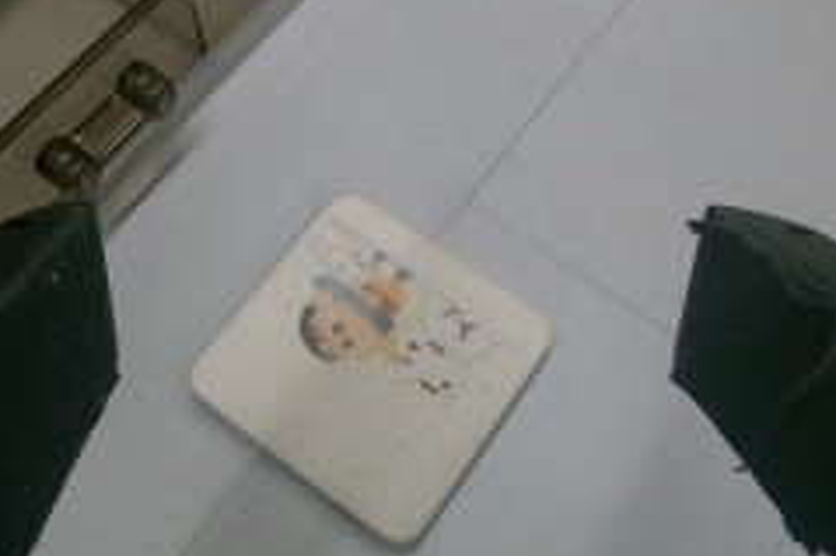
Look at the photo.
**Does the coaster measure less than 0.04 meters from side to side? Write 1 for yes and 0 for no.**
0

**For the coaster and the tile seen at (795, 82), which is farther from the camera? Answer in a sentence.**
Of the coaster and the tile seen at (795, 82), the one with the larger depth is the tile.

